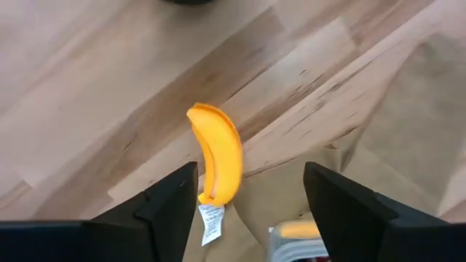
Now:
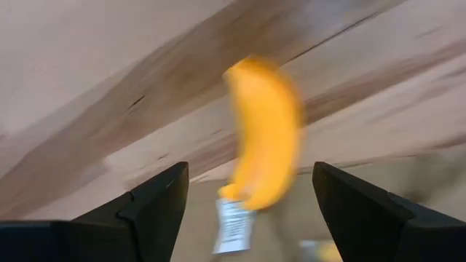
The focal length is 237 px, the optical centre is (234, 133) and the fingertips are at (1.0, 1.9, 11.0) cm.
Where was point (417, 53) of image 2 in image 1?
[303, 82]
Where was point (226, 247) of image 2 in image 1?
[208, 239]
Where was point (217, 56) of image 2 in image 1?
[179, 105]
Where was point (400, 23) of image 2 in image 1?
[286, 68]
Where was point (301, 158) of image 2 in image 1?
[247, 165]
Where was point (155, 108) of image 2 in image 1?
[142, 147]
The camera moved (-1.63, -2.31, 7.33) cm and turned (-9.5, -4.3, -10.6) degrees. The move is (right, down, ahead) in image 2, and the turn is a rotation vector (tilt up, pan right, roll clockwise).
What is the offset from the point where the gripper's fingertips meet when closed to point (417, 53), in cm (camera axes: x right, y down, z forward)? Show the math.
Same point in image 1: (303, 82)
Lens distortion: small
Without the rotation = (303, 82) rotated by (9.5, 4.3, 10.6) degrees = (339, 54)
Parallax in x = 339 - 417 = -78 px
Pixels from centre = 339 - 234 = 105 px
Depth = (focal length * move right - pixels from centre * move ahead) / parallax = (237 * (-1.63) - 105 * 7.33) / (-78) = (-386.31 - 769.65) / (-78) = -1155.96 / (-78) = 14.8 cm
Right of the camera ≈ 11.6 cm
Down from the camera ≈ -5.1 cm
Offset = (right, down, depth) - fingertips = (11.6, -5.1, 14.8) - (1.0, 1.9, 11.0) = (10.6, -7.0, 3.8) cm
Between the fingers? no
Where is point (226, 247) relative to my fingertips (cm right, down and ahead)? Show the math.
Same point in image 1: (208, 239)
Lens distortion: small
Without the rotation = (208, 239) rotated by (9.5, 4.3, 10.6) degrees = (212, 190)
Parallax in y = 190 - 247 = -57 px
Pixels from centre = 190 - 133 = 57 px
Depth = (focal length * move down - pixels from centre * move ahead) / parallax = (237 * (-2.31) - 57 * 7.33) / (-57) = (-547.47 - 417.81) / (-57) = -965.28 / (-57) = 16.9 cm
Right of the camera = (x - centre x) * depth / focal length = (226 - 234) * 16.9 / 237 = -0.6 cm
Down from the camera = (y - centre y) * depth / focal length = (247 - 133) * 16.9 / 237 = 8.1 cm
Offset = (right, down, depth) - fingertips = (-0.6, 8.1, 16.9) - (1.0, 1.9, 11.0) = (-1.6, 6.2, 5.9) cm
Between the fingers? no
